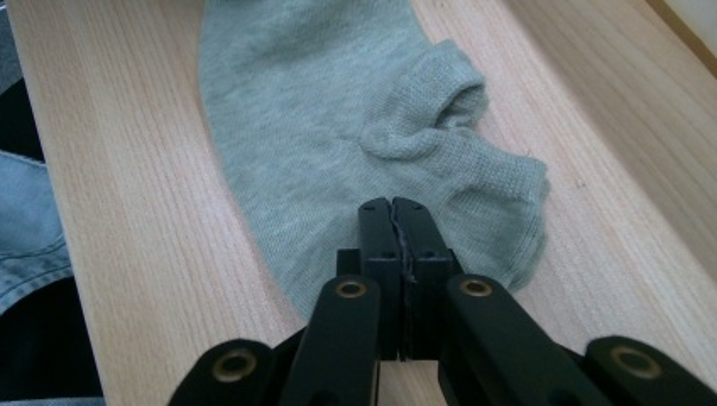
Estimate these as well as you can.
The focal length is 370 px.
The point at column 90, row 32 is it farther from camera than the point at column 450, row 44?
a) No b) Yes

b) Yes

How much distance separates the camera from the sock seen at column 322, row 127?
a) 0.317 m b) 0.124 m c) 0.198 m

b) 0.124 m

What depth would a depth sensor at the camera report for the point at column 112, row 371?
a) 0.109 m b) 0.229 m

a) 0.109 m

